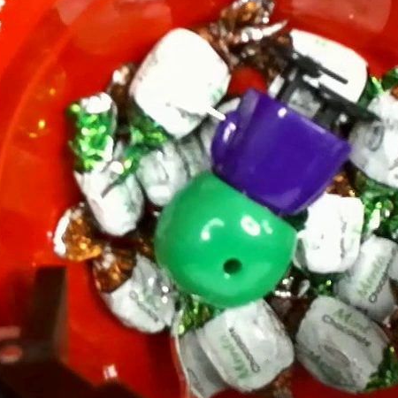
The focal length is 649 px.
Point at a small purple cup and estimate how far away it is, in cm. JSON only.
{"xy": [282, 156], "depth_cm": 14.5}
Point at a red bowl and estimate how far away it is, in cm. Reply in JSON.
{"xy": [9, 188], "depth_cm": 15.4}
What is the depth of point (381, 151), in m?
0.16
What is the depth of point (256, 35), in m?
0.16
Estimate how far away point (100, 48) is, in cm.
15.3
